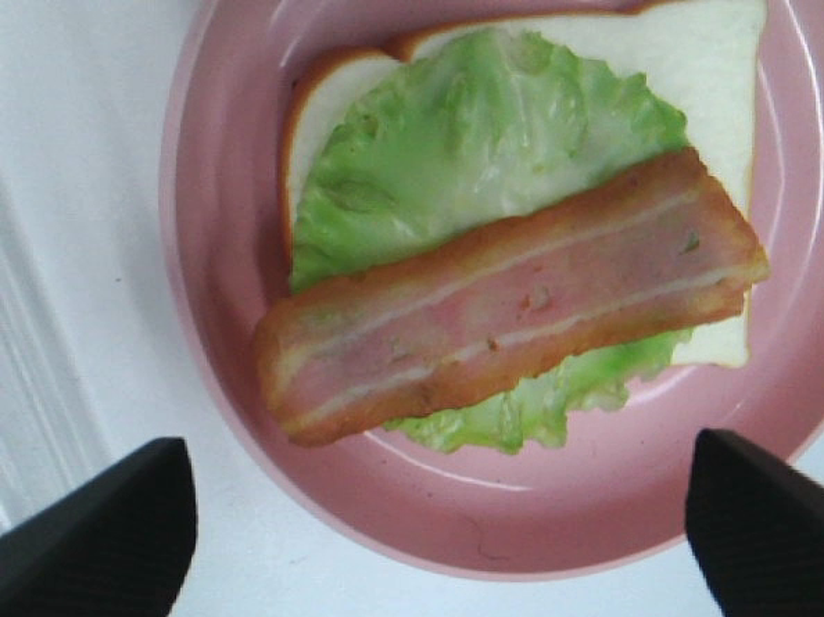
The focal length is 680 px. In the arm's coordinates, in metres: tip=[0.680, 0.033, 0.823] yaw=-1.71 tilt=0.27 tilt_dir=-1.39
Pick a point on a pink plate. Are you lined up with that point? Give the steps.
Pink plate: pixel (593, 505)
Where the gripper would land: (383, 371)
Offset right in the picture ≈ 0.071 m
Offset up in the picture ≈ -0.059 m
Picture right, in the arm's axes = (cos(yaw), sin(yaw)) = (cos(-1.71), sin(-1.71)) = (-0.139, -0.990)
Picture up, in the arm's axes = (-sin(yaw), cos(yaw)) = (0.990, -0.139)
Move = offset right · picture right + offset up · picture up = 0.071 · (-0.139, -0.990) + (-0.059) · (0.990, -0.139) = (-0.068, -0.062) m
Target = tip + move = (0.680, 0.033) + (-0.068, -0.062) = (0.612, -0.029) m
Distance to move = √((-0.068)² + (-0.062)²) = 0.092 m
Lined up (within 0.02 m)? 0.092 ≥ 0.02, so no
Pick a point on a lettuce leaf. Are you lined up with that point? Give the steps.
Lettuce leaf: pixel (486, 131)
Where the gripper would land: (383, 371)
Offset right in the picture ≈ 0.026 m
Offset up in the picture ≈ 0.058 m
Picture right, in the arm's axes = (cos(yaw), sin(yaw)) = (cos(-1.71), sin(-1.71)) = (-0.139, -0.990)
Picture up, in the arm's axes = (-sin(yaw), cos(yaw)) = (0.990, -0.139)
Move = offset right · picture right + offset up · picture up = 0.026 · (-0.139, -0.990) + 0.058 · (0.990, -0.139) = (0.054, -0.034) m
Target = tip + move = (0.680, 0.033) + (0.054, -0.034) = (0.734, -0.001) m
Distance to move = √(0.054² + (-0.034)²) = 0.064 m
Lined up (within 0.02 m)? 0.064 ≥ 0.02, so no
